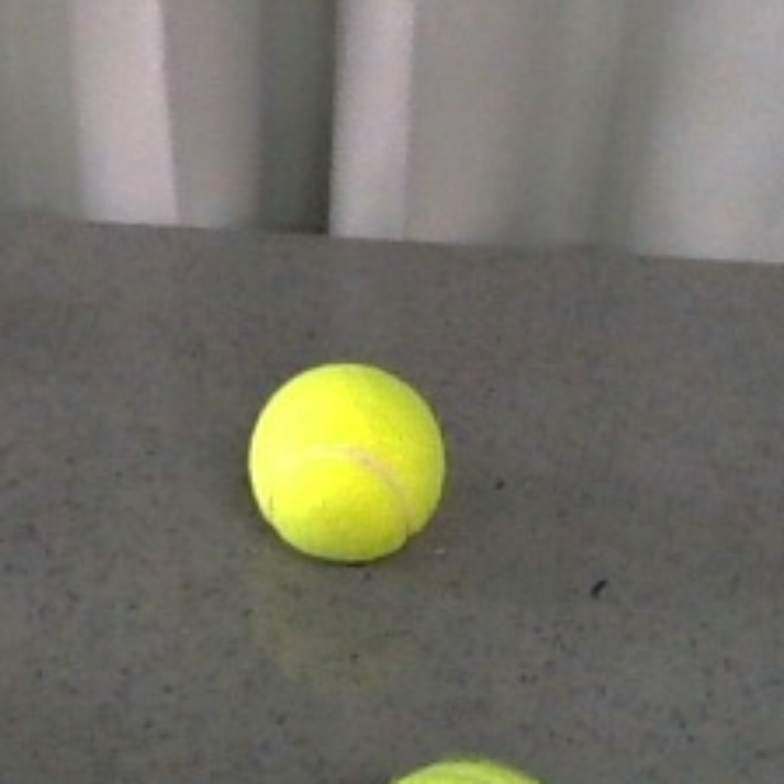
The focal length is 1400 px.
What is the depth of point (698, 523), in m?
0.510
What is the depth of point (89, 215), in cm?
72.6
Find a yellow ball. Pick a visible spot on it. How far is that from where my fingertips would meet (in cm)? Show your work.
Where the fingertips would meet: pixel (359, 547), depth ≈ 10.0 cm
Yellow ball: pixel (344, 446), depth ≈ 45.8 cm
Ahead = object depth - fingertip depth = 45.8 - 10.0 = 35.8 cm
Right of the fingertips ≈ 2.3 cm
Down from the fingertips ≈ 4.7 cm
Total distance = √(ahead² + right² + down²) = √(35.8² + 2.3² + 4.7²) = 36.2 cm
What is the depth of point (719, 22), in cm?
62.2
